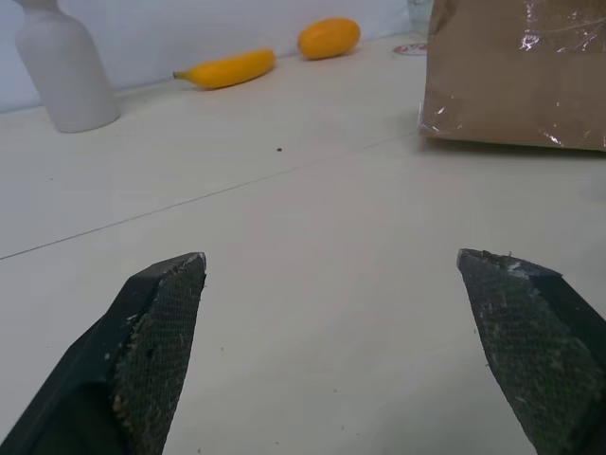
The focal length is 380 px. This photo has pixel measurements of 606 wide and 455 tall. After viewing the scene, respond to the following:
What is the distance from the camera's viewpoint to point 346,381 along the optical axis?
0.144 metres

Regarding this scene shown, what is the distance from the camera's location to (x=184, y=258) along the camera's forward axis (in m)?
0.096

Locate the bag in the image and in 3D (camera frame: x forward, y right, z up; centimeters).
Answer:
(516, 71), at (27.6, 15.9, 11.9)

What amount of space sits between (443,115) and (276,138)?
157 mm

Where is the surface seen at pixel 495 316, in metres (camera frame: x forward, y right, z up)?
(0.083, 0.043, -0.019)

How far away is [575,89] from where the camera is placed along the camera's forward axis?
267 mm

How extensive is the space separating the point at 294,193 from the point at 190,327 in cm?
19.7

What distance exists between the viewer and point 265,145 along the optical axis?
14.14 inches

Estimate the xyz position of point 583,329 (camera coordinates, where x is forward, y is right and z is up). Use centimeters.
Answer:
(6.1, 4.7, -1.6)

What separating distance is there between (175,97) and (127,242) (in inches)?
13.31

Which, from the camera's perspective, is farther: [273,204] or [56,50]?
[56,50]

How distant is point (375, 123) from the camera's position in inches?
14.79

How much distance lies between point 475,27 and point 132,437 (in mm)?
332

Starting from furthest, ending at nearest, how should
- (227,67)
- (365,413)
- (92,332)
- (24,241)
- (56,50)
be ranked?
(227,67)
(56,50)
(24,241)
(365,413)
(92,332)

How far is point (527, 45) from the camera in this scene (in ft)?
0.896

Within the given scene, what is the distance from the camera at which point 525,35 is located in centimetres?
27.3

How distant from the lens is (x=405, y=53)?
2.020 ft

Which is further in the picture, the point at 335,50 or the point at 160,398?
the point at 335,50
